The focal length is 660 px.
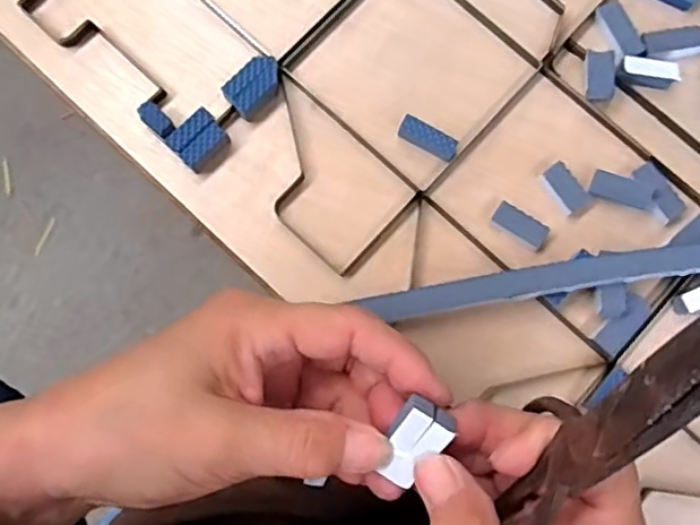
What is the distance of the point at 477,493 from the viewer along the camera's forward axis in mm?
223

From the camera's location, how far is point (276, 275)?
0.30 metres

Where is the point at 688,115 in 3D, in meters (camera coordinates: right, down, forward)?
(0.166, -0.072, 0.325)

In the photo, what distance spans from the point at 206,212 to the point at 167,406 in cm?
11.9

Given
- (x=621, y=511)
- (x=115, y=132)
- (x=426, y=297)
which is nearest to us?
(x=621, y=511)

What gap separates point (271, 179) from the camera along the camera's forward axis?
0.32m

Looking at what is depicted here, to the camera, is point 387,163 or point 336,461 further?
point 387,163

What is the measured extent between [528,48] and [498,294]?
0.409 ft

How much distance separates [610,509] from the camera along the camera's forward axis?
213 mm

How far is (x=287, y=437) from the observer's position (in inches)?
8.71

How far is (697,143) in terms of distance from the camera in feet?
1.06

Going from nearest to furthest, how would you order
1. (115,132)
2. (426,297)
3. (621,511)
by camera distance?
1. (621,511)
2. (426,297)
3. (115,132)

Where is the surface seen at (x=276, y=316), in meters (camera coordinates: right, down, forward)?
(-0.025, 0.019, 0.229)

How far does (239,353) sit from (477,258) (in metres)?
0.13

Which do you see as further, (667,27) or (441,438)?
(667,27)

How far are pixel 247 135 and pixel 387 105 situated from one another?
7.0 cm

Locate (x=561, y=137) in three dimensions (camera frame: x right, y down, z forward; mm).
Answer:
(102, -60, 318)

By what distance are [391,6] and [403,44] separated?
0.82 inches

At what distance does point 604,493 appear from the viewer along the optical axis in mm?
216

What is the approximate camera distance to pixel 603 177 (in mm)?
307

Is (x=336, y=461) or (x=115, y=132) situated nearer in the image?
(x=336, y=461)

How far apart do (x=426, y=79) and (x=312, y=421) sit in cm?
18.4

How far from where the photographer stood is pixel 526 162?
1.036 feet
